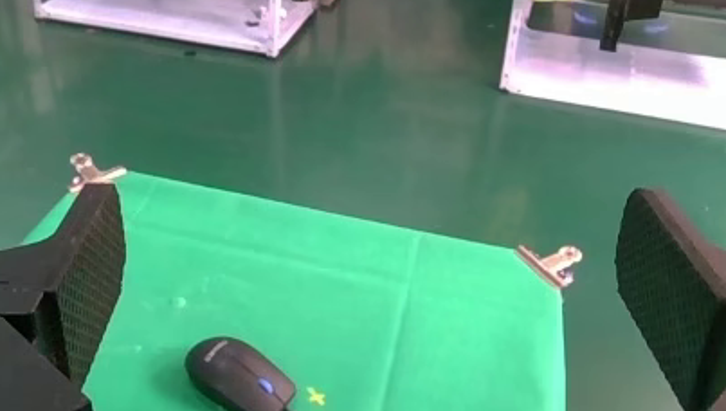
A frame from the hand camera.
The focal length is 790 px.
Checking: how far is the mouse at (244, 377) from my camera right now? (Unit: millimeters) 654 mm
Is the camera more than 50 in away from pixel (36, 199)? yes
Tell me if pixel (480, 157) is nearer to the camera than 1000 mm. no
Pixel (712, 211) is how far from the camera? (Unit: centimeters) 209 cm
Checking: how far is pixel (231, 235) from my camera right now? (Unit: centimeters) 85 cm
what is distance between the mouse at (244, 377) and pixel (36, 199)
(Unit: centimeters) 151 cm
